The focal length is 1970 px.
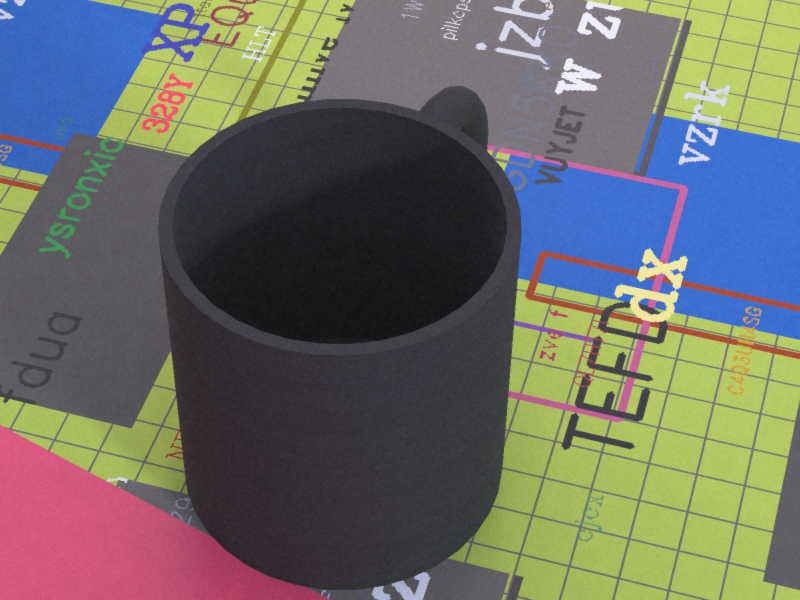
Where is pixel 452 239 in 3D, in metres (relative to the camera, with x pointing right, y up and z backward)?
(0.012, 0.014, -0.451)

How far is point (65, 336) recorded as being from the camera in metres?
0.496

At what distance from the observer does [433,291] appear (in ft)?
1.537

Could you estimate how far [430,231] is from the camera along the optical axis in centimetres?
45.5

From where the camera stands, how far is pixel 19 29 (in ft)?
1.896

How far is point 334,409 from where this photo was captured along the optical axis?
0.398m

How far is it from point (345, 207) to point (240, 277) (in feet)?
0.097

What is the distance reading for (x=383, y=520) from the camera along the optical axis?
1.403 ft

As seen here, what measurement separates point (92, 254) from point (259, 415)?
0.128 meters

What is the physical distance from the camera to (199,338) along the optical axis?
401mm

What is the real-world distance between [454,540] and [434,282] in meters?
0.062

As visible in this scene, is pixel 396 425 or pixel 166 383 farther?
pixel 166 383

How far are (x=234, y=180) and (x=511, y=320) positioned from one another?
0.071 meters

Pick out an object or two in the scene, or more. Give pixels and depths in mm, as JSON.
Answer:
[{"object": "mug", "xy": [343, 269], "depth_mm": 473}]

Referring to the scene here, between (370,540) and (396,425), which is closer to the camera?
(396,425)

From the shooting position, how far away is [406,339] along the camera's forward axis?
0.389 metres

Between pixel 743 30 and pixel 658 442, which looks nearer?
pixel 658 442

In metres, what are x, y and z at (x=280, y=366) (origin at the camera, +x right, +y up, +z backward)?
(-0.024, -0.013, -0.391)
